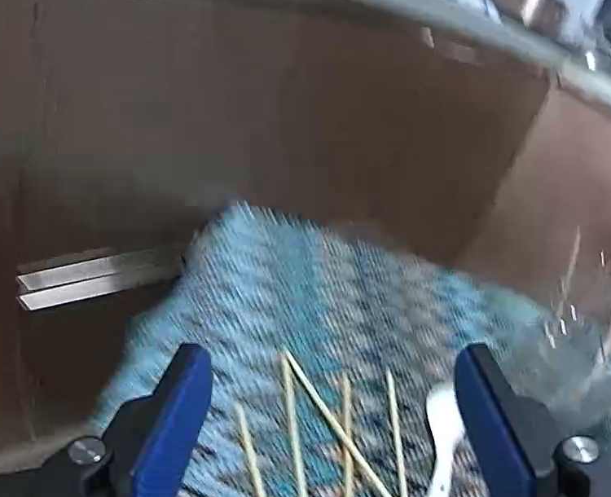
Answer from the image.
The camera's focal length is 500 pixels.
**Question:** How far does the point at (x=392, y=217) lie from the point of view of this shot (cm)? Return JSON.
**Answer:** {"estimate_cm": 94.4}

**Question:** Range to the point at (x=287, y=105) (cm)? Return JSON.
**Answer:** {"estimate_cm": 57.5}

**Question:** Order the point at (x=609, y=305) and the point at (x=313, y=209) by distance to the camera: which is closest? Return JSON.
**Answer:** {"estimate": "point at (x=609, y=305)"}

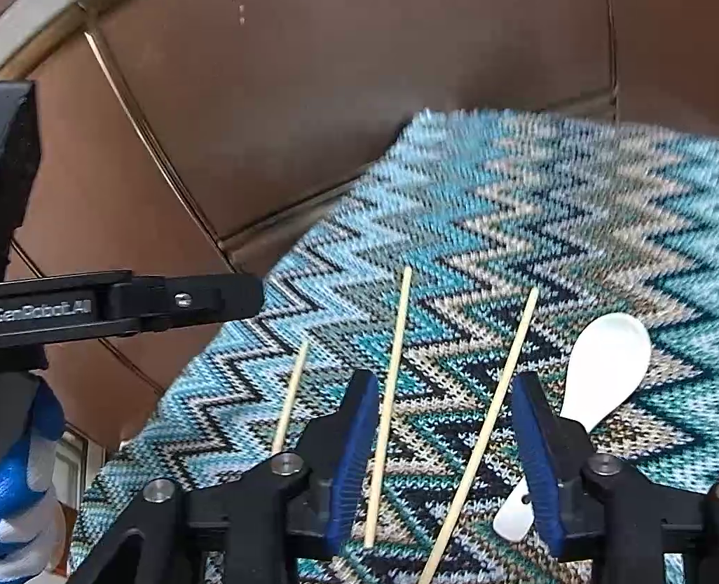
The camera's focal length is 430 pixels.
**Question:** How far does the point at (x=209, y=518) lie from the point of view of this shot (cm)? Return JSON.
**Answer:** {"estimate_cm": 7.2}

**Question:** Range to the point at (x=260, y=22) (cm)? Return JSON.
**Answer:** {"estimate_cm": 35.3}

**Question:** Order the point at (x=209, y=8) and the point at (x=635, y=520) by distance to the camera: which is closest? Return JSON.
**Answer:** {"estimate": "point at (x=635, y=520)"}

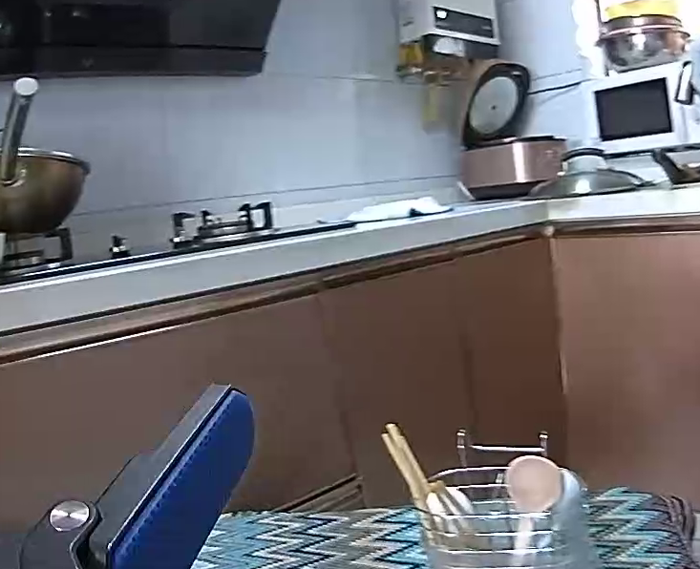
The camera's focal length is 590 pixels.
**Question:** How far does the point at (x=548, y=151) lie from the point of view of this shot (cm)? Return JSON.
**Answer:** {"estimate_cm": 158.0}

**Question:** Range to the point at (x=311, y=487) (cm)? Return JSON.
**Answer:** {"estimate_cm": 87.3}

**Question:** Order the point at (x=220, y=181) and the point at (x=493, y=220) by distance to the camera: which is closest? Return JSON.
**Answer:** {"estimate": "point at (x=493, y=220)"}

